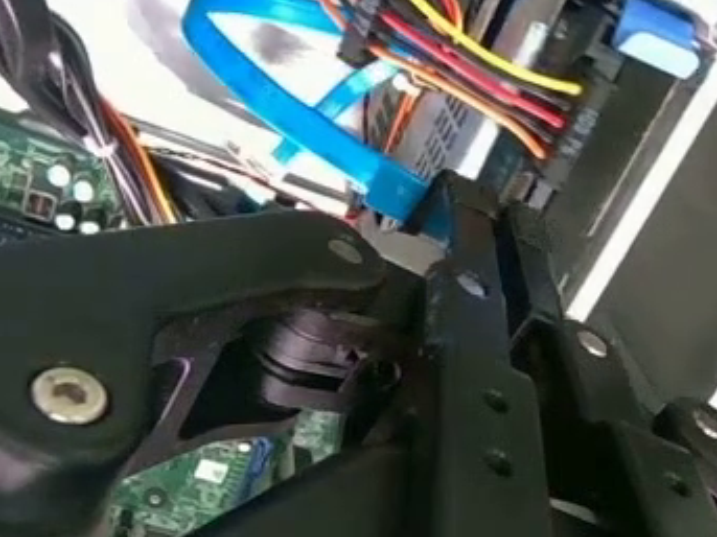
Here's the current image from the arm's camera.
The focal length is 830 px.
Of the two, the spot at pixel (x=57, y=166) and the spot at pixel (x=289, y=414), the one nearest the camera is the spot at pixel (x=289, y=414).
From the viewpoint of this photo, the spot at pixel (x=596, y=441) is 10.0 cm away.
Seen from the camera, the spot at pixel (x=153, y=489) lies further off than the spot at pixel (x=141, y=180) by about 13.0 cm.
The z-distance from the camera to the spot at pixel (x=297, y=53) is 31.9 cm.
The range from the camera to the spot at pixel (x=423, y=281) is 11.9 cm.
